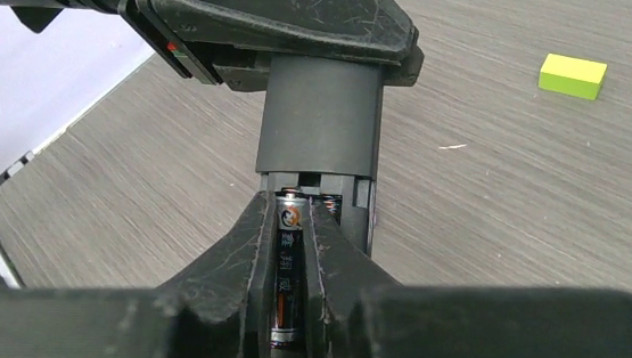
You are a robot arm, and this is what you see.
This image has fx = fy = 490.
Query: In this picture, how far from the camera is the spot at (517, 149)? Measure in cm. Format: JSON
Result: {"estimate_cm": 44.2}
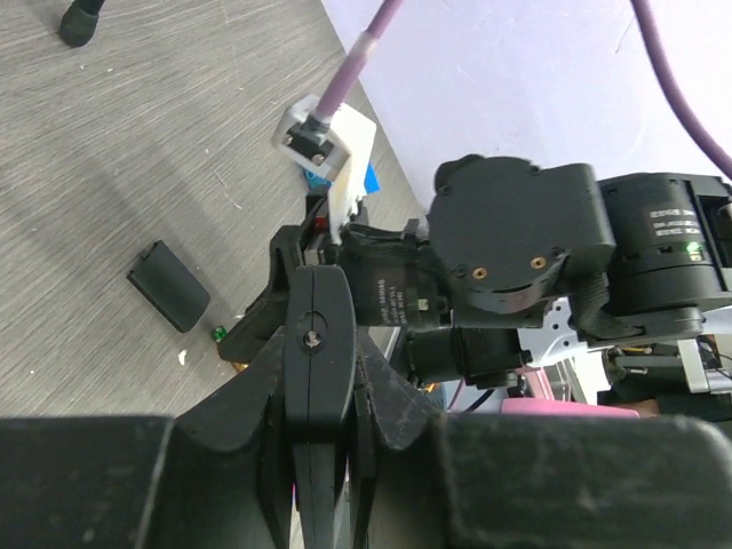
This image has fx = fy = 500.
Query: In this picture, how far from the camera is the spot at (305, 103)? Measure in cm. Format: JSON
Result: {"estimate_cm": 25.4}
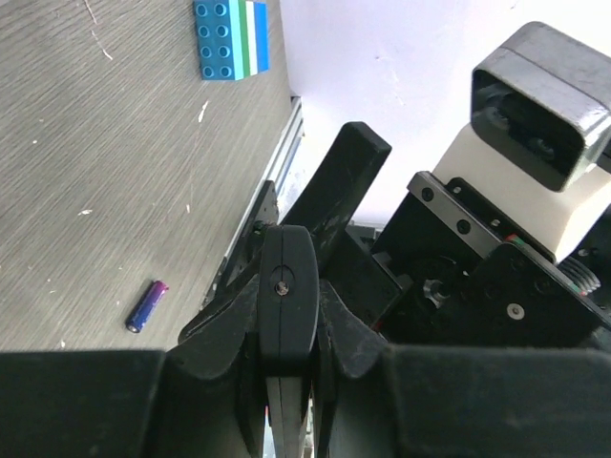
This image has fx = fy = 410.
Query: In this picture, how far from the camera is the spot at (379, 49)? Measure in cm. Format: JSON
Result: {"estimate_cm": 61.1}
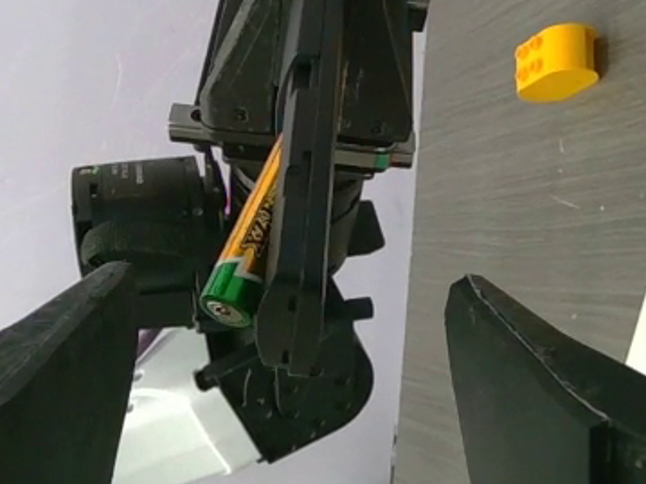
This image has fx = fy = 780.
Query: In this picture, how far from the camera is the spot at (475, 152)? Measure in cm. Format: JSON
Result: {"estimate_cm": 66.1}
